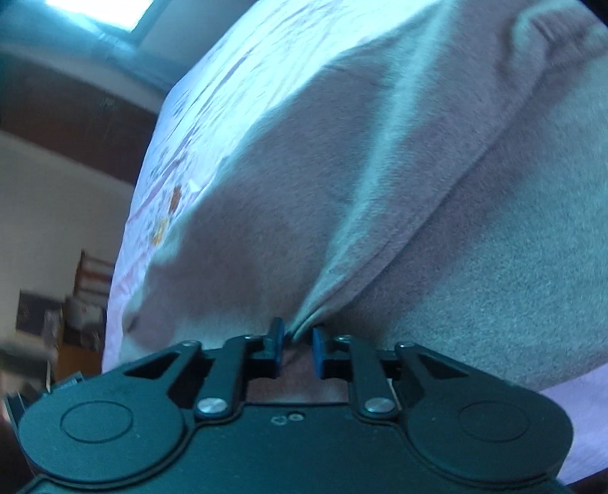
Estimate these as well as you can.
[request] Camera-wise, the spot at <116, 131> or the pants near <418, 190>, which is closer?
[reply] pants near <418, 190>
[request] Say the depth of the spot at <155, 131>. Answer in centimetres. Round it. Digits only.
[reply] 94
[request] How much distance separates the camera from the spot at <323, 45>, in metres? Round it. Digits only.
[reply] 0.25
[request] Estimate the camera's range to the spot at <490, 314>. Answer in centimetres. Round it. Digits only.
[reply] 9
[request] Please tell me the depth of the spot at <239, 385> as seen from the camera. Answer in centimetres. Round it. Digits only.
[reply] 6
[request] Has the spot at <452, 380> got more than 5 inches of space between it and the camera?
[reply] nope
